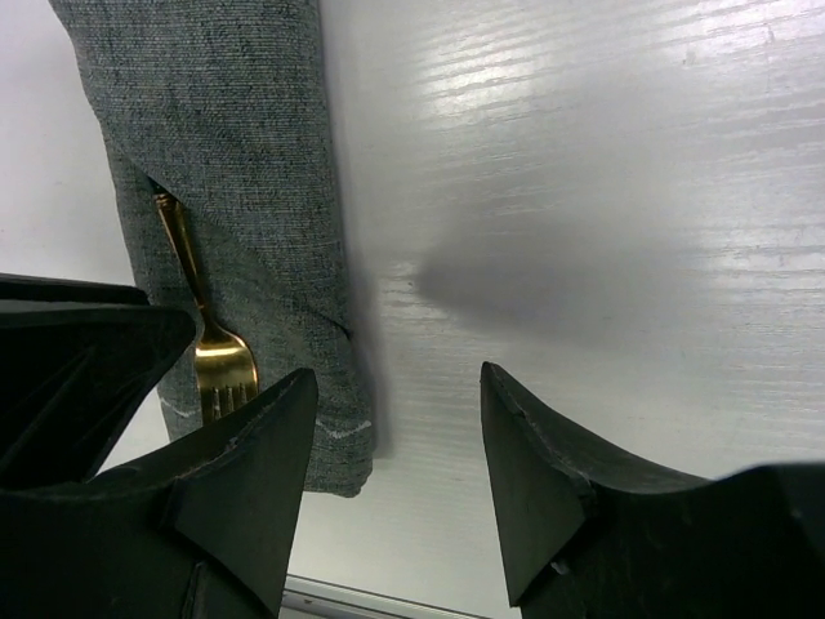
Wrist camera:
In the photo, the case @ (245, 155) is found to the left of the gripper.
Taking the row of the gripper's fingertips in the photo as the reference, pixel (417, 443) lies below it.
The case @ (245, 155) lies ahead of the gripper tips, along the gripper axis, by 6 centimeters.
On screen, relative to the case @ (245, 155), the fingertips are lower.
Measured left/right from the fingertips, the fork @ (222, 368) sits 7 centimeters left.
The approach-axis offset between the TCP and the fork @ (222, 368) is 3 centimeters.
